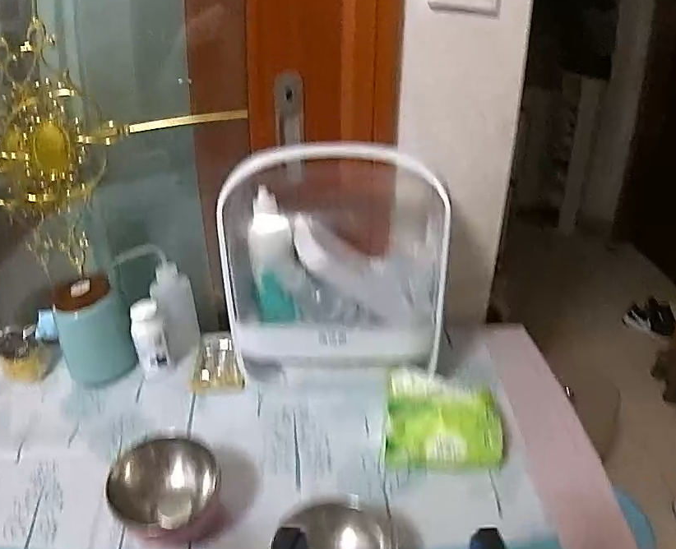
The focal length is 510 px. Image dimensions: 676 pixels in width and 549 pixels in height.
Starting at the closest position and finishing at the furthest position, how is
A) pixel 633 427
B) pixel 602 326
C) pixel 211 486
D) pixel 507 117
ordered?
1. pixel 211 486
2. pixel 507 117
3. pixel 633 427
4. pixel 602 326

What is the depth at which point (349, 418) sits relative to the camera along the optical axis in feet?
1.93

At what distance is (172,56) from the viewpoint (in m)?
0.61

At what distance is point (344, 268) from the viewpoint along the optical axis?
1.758ft

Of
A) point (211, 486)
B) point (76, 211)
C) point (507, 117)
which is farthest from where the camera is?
point (76, 211)

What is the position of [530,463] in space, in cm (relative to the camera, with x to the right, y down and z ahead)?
(22.1, 20.9, 51.4)

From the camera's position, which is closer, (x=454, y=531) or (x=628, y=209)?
(x=454, y=531)

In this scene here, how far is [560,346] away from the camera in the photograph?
1.90 metres

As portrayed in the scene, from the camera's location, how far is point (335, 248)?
22.18 inches

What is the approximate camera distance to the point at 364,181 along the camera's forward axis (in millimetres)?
654

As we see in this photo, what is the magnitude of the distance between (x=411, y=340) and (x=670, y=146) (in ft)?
8.97

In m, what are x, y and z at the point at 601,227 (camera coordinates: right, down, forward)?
(1.740, -0.405, 3.073)

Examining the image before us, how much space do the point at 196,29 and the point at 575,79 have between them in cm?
274.3

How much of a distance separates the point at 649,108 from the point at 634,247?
940 millimetres

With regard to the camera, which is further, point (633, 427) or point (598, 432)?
point (633, 427)

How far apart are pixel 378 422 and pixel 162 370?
0.32 m

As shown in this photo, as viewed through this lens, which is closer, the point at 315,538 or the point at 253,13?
the point at 315,538

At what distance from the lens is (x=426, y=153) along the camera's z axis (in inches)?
25.55

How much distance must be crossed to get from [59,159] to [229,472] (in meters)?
0.51

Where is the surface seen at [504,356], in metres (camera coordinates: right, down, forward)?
(0.240, 0.113, 0.691)

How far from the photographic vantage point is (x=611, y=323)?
207.5 centimetres

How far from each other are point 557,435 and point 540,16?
9.107 ft

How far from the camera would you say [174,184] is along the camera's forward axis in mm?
703
